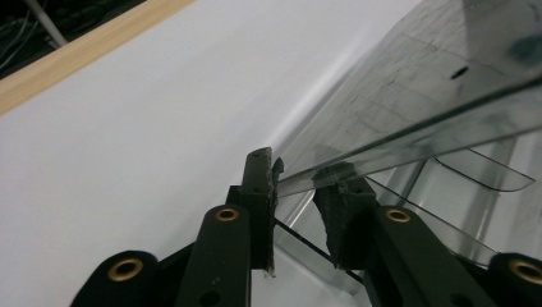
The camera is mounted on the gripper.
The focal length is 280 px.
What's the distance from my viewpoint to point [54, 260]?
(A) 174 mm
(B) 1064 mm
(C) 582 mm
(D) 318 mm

A

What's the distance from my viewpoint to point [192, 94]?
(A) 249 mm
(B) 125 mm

A

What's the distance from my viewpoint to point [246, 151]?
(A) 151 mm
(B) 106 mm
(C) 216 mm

C

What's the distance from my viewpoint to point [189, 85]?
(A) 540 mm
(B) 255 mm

B

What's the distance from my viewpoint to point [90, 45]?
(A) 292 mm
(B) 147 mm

A

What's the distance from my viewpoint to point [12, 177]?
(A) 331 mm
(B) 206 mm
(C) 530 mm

B

